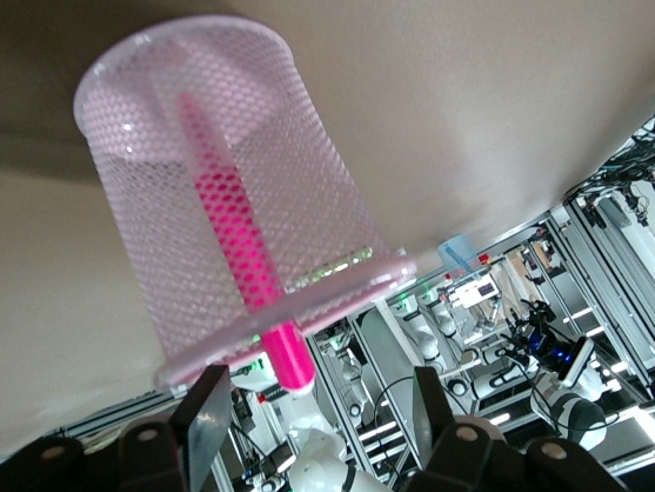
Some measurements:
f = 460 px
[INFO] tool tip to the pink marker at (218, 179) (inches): 3.4
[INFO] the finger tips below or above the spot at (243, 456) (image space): above
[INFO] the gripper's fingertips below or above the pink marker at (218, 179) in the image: below
